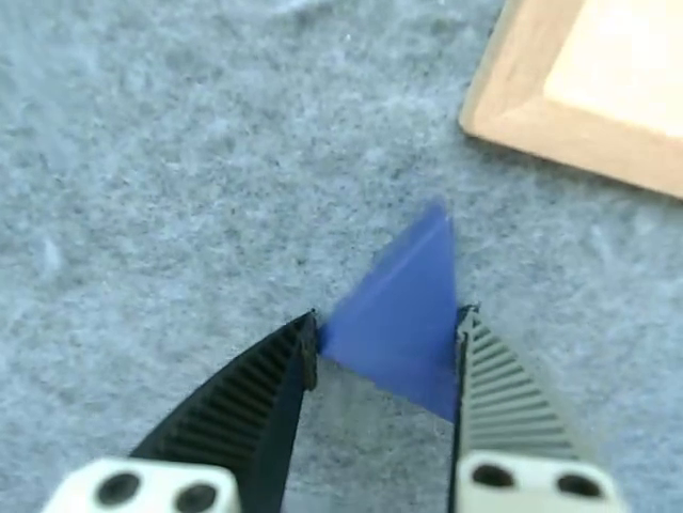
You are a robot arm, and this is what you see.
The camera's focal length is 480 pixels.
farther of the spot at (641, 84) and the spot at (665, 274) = spot at (665, 274)
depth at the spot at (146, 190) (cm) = 10.5
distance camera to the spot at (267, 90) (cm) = 9.3
